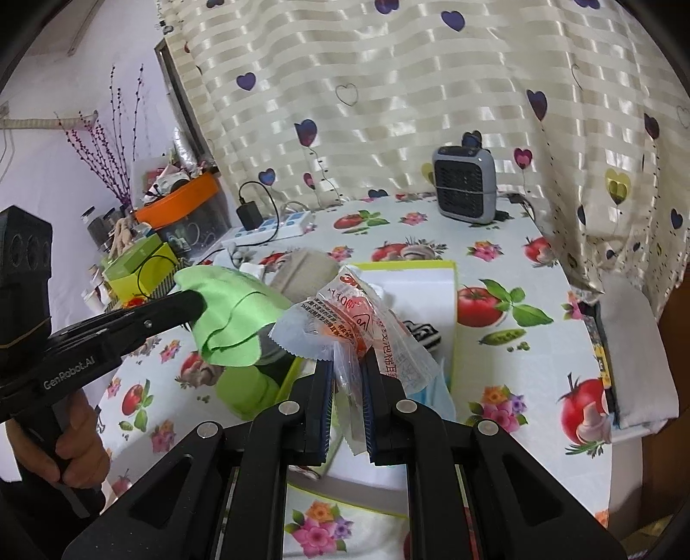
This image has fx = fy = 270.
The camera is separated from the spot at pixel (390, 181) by 22.5 in.
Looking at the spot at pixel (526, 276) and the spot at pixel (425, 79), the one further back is the spot at pixel (425, 79).
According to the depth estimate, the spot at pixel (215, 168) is 26.4 in from the camera.
